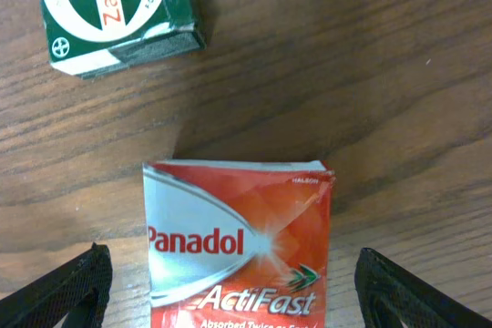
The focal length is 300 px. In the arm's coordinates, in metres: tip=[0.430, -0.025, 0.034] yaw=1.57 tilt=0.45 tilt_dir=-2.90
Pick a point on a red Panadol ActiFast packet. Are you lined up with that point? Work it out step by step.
Red Panadol ActiFast packet: pixel (239, 213)
Spot straight below the gripper: (235, 263)
Offset right in the picture ≈ 0.002 m
Offset up in the picture ≈ 0.017 m
Picture right, in the arm's axes = (cos(yaw), sin(yaw)) = (cos(1.57), sin(1.57)) = (0.001, 1.000)
Picture up, in the arm's axes = (-sin(yaw), cos(yaw)) = (-1.000, 0.001)
Move = offset right * picture right + offset up * picture up = 0.002 * (0.001, 1.000) + 0.017 * (-1.000, 0.001) = (-0.017, 0.002) m
Target = tip + move = (0.430, -0.025) + (-0.017, 0.002) = (0.413, -0.023) m
Distance to move = sqrt((-0.017)^2 + 0.002^2) = 0.017 m
Lined up (within 0.02 m)? 0.017 < 0.02, so yes
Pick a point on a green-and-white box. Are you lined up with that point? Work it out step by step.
Green-and-white box: pixel (109, 35)
Spot straight below the gripper: (235, 263)
Offset right in the picture ≈ -0.051 m
Offset up in the picture ≈ 0.086 m
Picture right, in the arm's axes = (cos(yaw), sin(yaw)) = (cos(1.57), sin(1.57)) = (0.001, 1.000)
Picture up, in the arm's axes = (-sin(yaw), cos(yaw)) = (-1.000, 0.001)
Move = offset right * picture right + offset up * picture up = -0.051 * (0.001, 1.000) + 0.086 * (-1.000, 0.001) = (-0.086, -0.051) m
Target = tip + move = (0.430, -0.025) + (-0.086, -0.051) = (0.344, -0.076) m
Distance to move = sqrt((-0.086)^2 + (-0.051)^2) = 0.100 m
Lined up (within 0.02 m)? 0.100 >= 0.02, so no
